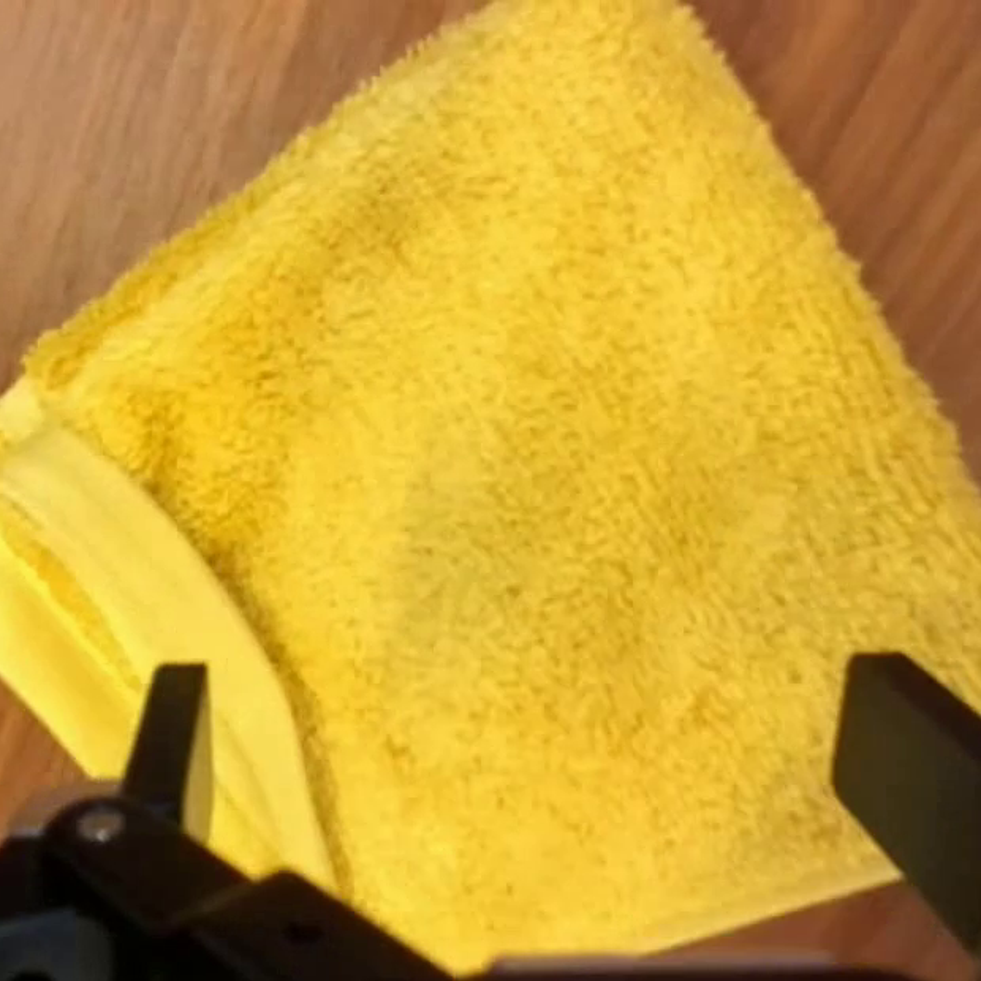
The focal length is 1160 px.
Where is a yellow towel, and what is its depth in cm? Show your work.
Position in the image: (568, 458)
Opposite edges: (240, 190), (712, 936)
Apparent size = √((712 - 240)² + (936 - 190)²) = 883 px
Actual size ≈ 17.7 cm
Depth = focal length × actual size / apparent size = 1160 × 17.7 / 883 = 23.3 cm
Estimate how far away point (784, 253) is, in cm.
20.0
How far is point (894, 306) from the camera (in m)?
0.213
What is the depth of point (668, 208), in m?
0.199
